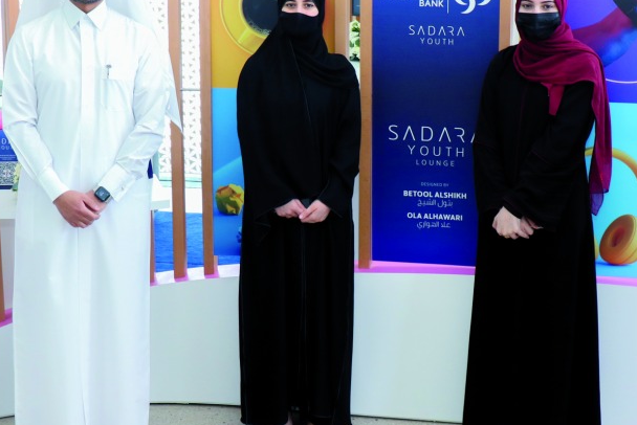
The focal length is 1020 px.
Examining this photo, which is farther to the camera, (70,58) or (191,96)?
(191,96)

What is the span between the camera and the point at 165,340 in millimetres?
4352

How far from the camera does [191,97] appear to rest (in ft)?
32.0

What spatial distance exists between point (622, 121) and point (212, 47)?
1.65 m

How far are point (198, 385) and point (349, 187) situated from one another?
46.1 inches

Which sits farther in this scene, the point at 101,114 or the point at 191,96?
the point at 191,96

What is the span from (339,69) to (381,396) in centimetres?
137

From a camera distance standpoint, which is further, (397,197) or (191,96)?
(191,96)

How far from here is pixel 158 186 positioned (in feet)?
26.7

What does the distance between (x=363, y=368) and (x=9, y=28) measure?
2.06 metres

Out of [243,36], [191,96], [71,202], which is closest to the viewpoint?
[71,202]

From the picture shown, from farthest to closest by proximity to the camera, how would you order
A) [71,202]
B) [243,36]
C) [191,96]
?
[191,96]
[243,36]
[71,202]

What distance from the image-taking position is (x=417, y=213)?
4135 millimetres

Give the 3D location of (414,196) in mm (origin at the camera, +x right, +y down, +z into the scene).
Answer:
(387, -66, 4115)

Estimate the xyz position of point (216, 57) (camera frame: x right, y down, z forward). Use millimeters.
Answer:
(-411, -628, 4121)

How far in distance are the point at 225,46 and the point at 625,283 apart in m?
1.84

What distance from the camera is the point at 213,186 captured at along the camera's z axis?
4247mm

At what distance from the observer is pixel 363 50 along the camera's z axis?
13.2ft

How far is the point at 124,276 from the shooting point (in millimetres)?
3625

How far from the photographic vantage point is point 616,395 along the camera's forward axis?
4.03 metres

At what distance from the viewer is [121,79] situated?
3.57 m

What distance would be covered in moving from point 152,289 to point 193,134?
483cm

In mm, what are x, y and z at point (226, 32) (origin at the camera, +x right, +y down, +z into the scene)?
(-367, -721, 4093)
